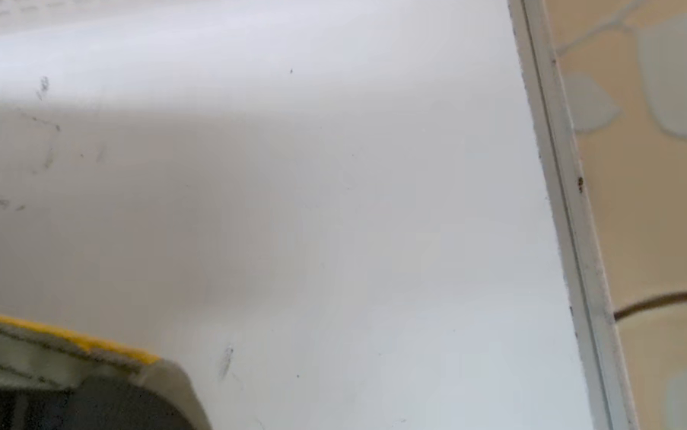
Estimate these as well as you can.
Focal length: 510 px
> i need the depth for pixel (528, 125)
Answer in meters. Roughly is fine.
roughly 0.29 meters
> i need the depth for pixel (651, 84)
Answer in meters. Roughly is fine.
roughly 0.32 meters
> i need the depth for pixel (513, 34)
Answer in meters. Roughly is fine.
roughly 0.30 meters
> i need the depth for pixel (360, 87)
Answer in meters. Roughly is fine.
roughly 0.26 meters
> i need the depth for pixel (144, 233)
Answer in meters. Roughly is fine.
roughly 0.21 meters
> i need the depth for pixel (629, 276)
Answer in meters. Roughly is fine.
roughly 0.34 meters
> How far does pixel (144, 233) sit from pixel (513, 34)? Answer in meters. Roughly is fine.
roughly 0.21 meters
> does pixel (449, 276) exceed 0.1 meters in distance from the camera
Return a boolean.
true
